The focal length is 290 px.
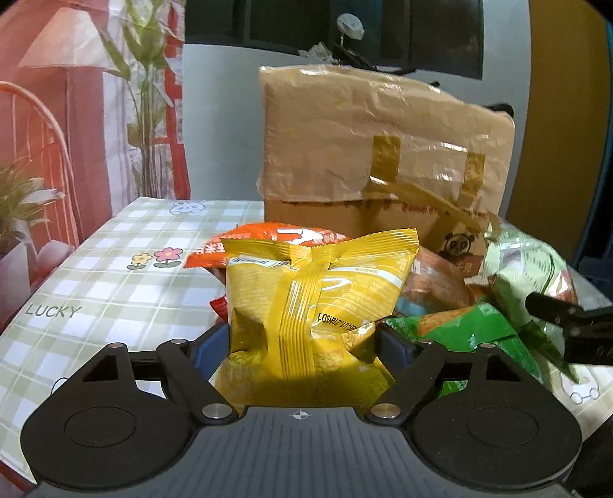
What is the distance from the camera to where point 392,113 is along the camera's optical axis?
0.783 feet

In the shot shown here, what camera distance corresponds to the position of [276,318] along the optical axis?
11.8 cm

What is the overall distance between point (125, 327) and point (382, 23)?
7.004 ft

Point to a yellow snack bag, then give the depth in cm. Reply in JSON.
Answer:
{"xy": [314, 299], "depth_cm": 12.4}

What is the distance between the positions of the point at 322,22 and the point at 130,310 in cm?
205.7

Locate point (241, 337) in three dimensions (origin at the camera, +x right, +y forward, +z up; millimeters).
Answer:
(-27, 123, -35)

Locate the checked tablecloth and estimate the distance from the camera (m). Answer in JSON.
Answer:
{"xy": [115, 291], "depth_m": 0.283}

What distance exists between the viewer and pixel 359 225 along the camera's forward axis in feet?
0.991

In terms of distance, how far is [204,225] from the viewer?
45.0 cm

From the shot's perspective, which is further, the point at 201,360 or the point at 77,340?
the point at 77,340

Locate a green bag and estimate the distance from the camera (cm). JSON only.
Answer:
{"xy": [460, 333], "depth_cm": 16.2}

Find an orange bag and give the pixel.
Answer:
(268, 231)

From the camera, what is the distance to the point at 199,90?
1.002 meters

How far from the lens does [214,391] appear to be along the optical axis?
0.220ft

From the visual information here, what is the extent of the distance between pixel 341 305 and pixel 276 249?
0.146 feet

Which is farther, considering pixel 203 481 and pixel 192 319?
pixel 192 319

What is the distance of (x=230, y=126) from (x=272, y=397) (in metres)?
1.323

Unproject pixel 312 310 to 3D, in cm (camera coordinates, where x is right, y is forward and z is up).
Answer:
(0.5, 12.0, -2.1)

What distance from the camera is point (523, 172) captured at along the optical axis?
26.61 inches

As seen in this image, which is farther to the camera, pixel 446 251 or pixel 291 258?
pixel 446 251

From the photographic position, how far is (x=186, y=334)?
0.242 meters

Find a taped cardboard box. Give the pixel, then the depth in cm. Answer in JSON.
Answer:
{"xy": [383, 161], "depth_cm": 26.5}
